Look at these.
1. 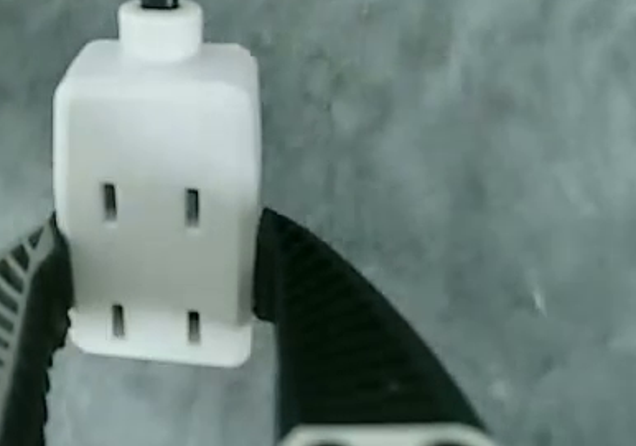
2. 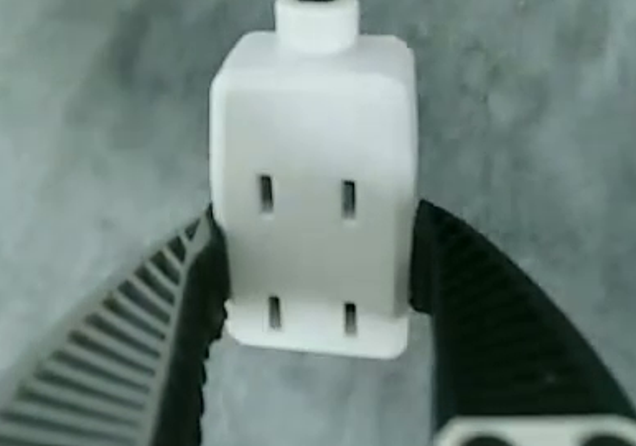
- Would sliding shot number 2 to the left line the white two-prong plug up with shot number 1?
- yes
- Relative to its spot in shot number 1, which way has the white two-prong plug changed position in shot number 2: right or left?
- right
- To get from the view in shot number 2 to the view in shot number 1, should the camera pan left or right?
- right
